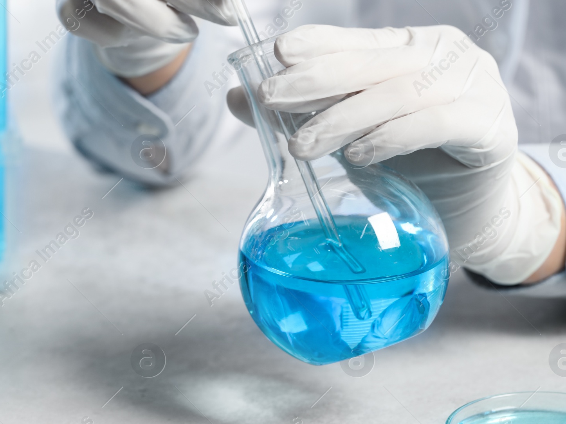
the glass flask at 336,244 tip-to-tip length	0.129 m.
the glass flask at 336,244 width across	0.080 m.
